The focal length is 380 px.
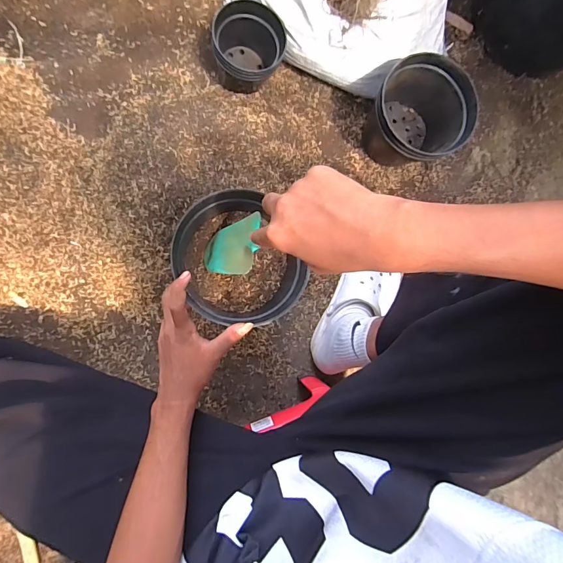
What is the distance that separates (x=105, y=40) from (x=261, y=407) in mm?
742

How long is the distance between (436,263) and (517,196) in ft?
2.31

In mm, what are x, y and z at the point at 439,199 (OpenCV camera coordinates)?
(336, -179, 806)

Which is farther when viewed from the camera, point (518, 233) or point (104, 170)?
point (104, 170)

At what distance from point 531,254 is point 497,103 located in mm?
738

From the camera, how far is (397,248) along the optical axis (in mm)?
271

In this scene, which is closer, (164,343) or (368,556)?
(368,556)

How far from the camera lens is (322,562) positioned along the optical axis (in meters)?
0.32

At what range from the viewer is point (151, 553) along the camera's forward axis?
15.29 inches

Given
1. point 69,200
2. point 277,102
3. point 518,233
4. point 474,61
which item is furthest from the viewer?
point 474,61

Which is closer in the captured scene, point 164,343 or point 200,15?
point 164,343

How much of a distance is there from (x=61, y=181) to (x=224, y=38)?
1.277 feet

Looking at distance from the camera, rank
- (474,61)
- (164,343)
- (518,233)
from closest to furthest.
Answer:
1. (518,233)
2. (164,343)
3. (474,61)

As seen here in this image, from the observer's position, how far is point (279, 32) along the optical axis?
0.61 meters

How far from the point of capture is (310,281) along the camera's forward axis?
738 mm

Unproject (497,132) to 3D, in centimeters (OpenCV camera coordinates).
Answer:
(47.4, -33.3, 82.4)

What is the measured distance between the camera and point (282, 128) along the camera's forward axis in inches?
26.61

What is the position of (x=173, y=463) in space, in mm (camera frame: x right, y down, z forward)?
(-123, 203, 435)

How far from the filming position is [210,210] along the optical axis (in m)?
0.52

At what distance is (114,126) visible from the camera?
67.0 centimetres

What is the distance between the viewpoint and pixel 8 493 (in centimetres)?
43.9

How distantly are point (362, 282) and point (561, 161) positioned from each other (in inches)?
22.34

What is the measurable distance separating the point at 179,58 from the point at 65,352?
57.8 centimetres
